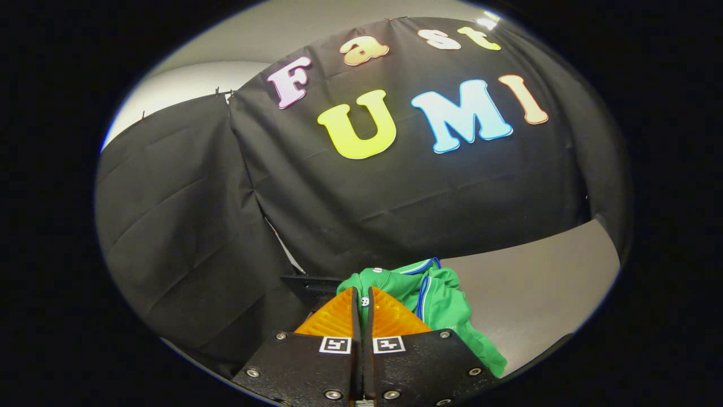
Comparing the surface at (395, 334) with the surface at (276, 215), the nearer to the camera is the surface at (395, 334).
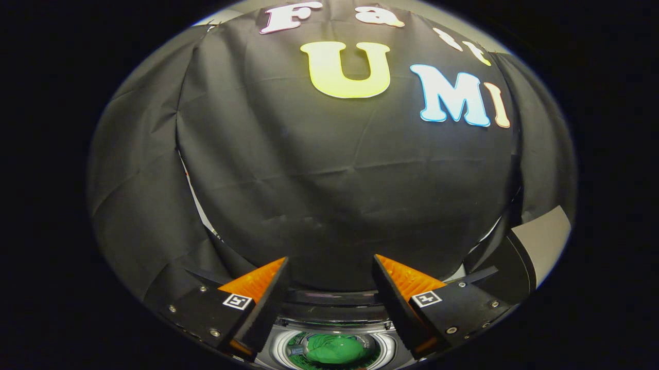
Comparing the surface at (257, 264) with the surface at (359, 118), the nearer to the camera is the surface at (359, 118).
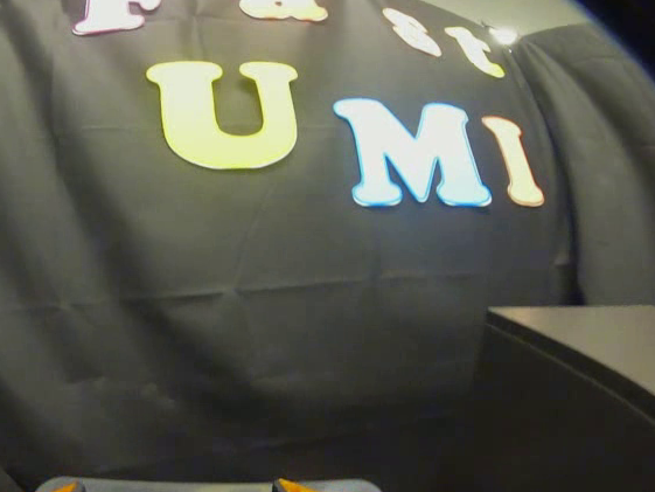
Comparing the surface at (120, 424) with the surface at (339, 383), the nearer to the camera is the surface at (120, 424).
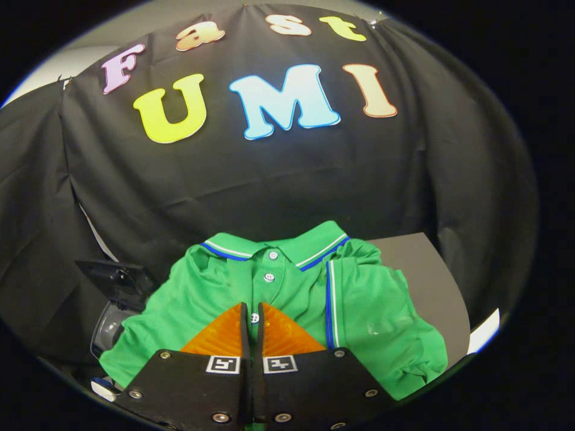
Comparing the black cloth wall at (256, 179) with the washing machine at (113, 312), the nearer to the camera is the washing machine.
